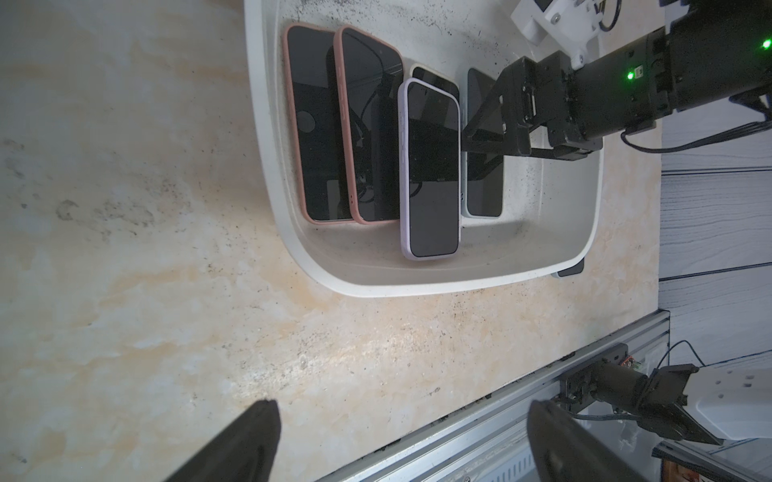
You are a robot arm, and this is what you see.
How far is the pink-edged phone at pixel 309,56 beyond where the jaws currently end, along the gripper axis?
18.3 cm
What lateral offset do the fingertips have to make up to be aligned with the pink-edged phone at pixel 309,56?
left by 6.3 cm
Estimate the vertical offset, in the gripper's own frame, from the end-effector axis to the pink-edged phone at pixel 309,56.
up by 11.9 cm
